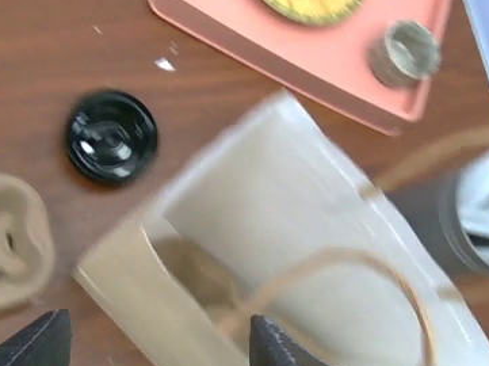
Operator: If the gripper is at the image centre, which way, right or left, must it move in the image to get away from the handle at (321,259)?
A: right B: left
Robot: B
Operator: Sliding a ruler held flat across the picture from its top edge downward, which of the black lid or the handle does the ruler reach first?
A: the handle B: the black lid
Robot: B
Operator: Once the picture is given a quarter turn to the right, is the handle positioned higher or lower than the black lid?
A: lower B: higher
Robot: A
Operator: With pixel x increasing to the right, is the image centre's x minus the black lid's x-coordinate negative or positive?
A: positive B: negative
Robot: A
